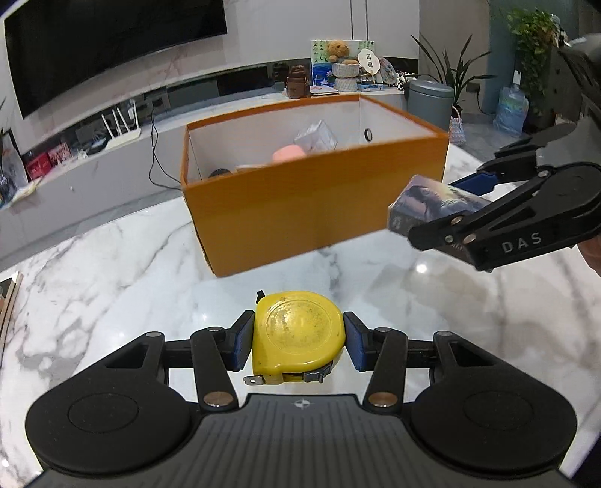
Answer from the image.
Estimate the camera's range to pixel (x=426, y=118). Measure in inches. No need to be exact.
Approximately 47 in

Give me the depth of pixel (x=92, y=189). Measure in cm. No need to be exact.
Approximately 109 cm

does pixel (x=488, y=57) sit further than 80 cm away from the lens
Yes

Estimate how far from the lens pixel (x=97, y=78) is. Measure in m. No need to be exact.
Approximately 0.93 m

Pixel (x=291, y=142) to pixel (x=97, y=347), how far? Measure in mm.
Approximately 383 mm

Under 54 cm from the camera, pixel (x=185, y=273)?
Yes

